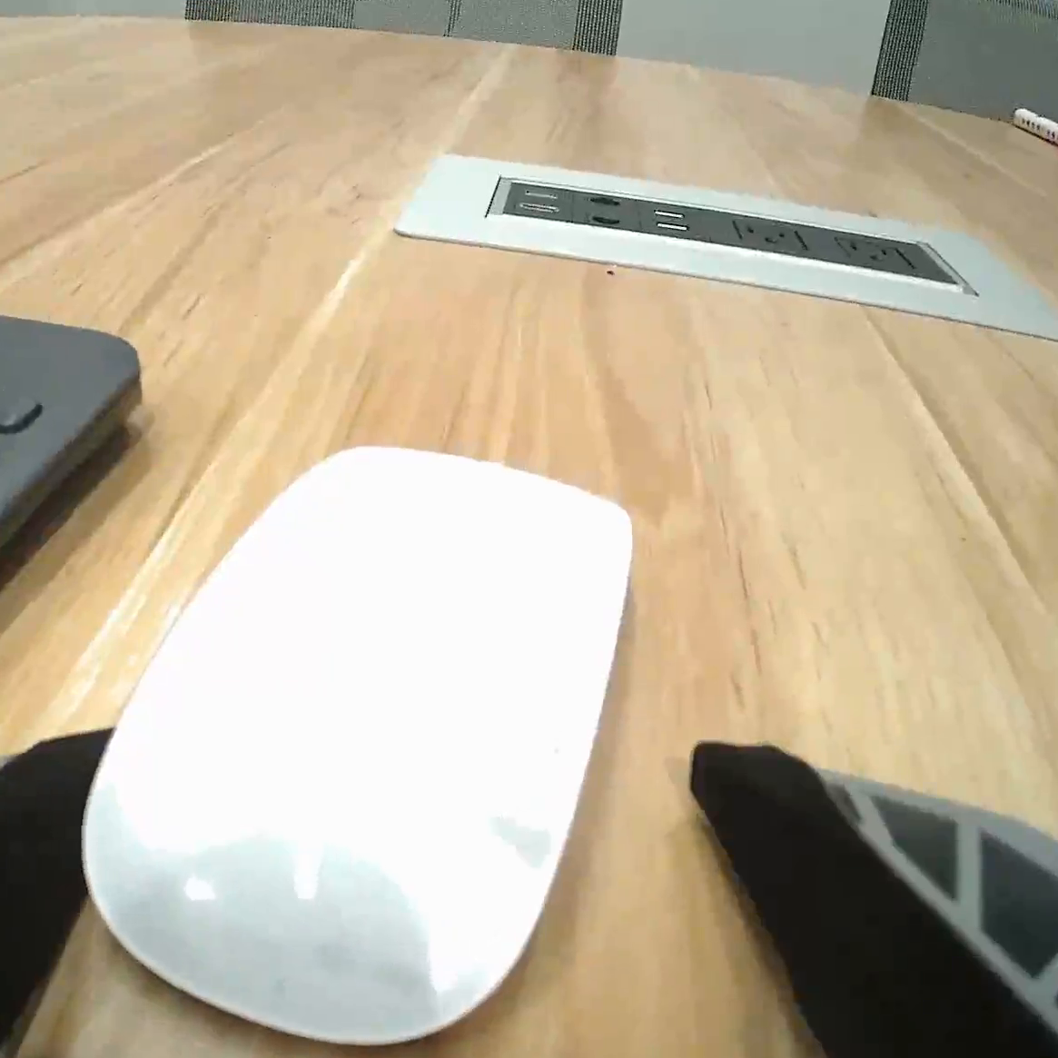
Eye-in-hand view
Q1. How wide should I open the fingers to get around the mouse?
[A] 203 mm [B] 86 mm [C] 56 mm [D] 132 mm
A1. [C] 56 mm

